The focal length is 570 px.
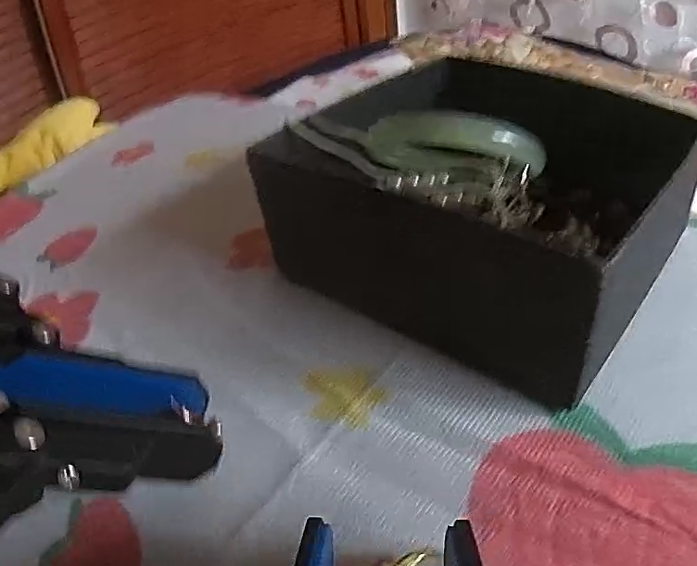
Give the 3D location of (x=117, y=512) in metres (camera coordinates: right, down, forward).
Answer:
(-0.071, 0.066, 0.152)

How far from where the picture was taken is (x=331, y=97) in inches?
37.49

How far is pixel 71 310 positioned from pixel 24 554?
0.118 m

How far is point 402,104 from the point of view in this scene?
0.806 ft

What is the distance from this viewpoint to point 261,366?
191 millimetres

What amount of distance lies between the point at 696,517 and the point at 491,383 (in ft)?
0.248

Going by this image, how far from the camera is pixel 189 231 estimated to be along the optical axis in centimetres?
26.9

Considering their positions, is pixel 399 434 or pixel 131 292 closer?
pixel 399 434

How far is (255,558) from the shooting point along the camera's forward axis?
0.136m

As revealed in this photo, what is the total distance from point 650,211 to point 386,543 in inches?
4.49

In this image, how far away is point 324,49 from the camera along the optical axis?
1.250 m

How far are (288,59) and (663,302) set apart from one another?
44.52 inches

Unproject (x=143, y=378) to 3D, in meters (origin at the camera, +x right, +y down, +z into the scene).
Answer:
(-0.053, 0.023, 0.140)

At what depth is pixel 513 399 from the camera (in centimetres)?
16.6

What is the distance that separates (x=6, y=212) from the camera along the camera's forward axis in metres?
0.339

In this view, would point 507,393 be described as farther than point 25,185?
No

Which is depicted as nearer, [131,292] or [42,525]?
[42,525]

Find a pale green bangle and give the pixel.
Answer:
(466, 140)
